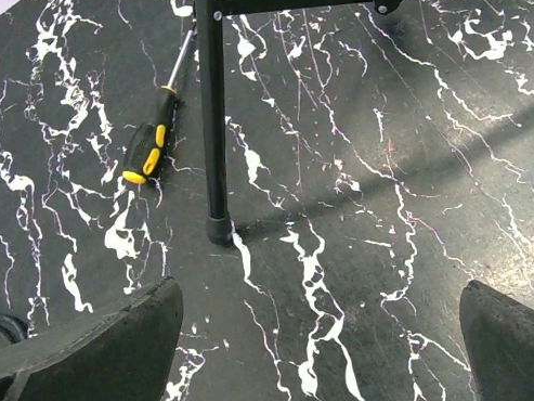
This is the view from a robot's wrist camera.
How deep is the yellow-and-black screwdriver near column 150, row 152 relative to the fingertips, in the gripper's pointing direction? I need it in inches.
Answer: 8.0 in or so.
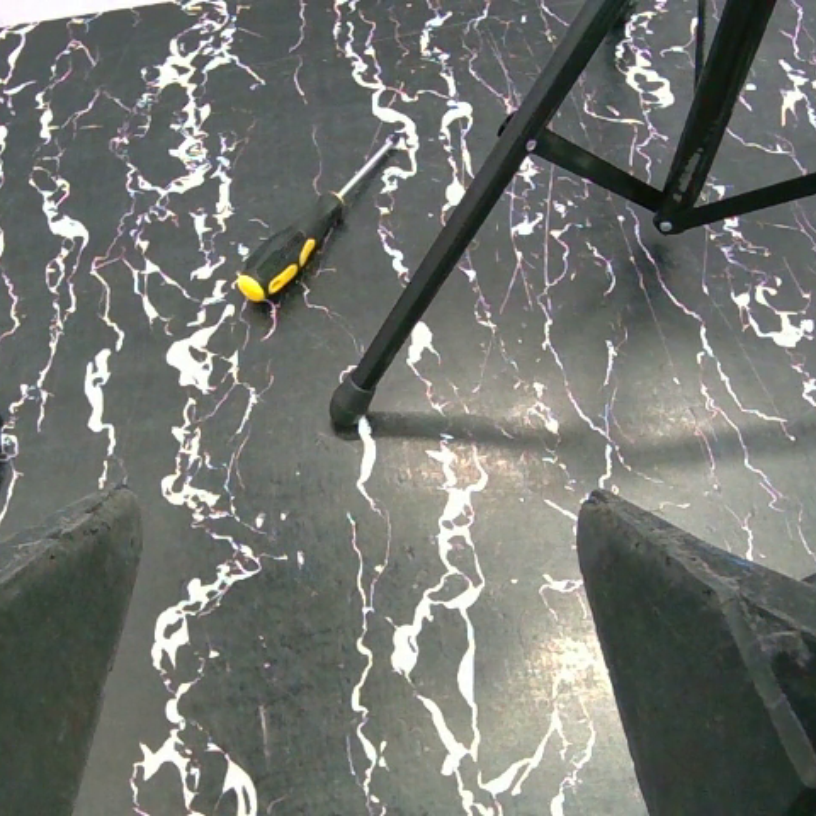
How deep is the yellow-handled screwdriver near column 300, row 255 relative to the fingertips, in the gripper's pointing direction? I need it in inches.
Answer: 10.0 in or so.
